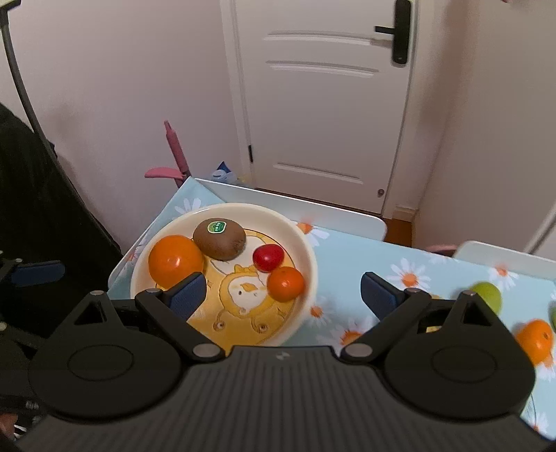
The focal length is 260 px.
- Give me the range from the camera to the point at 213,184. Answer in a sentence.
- The distance between the lens and the point at 213,184 is 35.1 centimeters.
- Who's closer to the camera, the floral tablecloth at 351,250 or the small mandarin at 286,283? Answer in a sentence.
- Weighing the floral tablecloth at 351,250 against the small mandarin at 286,283 for camera distance, the nearer is the small mandarin.
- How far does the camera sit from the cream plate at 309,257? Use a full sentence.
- The distance between the camera and the cream plate at 309,257 comes out to 26.0 centimeters.
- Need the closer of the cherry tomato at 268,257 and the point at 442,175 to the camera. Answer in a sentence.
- Comparing the cherry tomato at 268,257 with the point at 442,175, the nearer to the camera is the cherry tomato at 268,257.
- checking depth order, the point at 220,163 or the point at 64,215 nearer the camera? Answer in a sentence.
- Between the point at 220,163 and the point at 64,215, the one closer to the camera is the point at 64,215.
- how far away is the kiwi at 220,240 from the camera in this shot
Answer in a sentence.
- From the look of it, the kiwi at 220,240 is 27.5 centimeters from the camera.
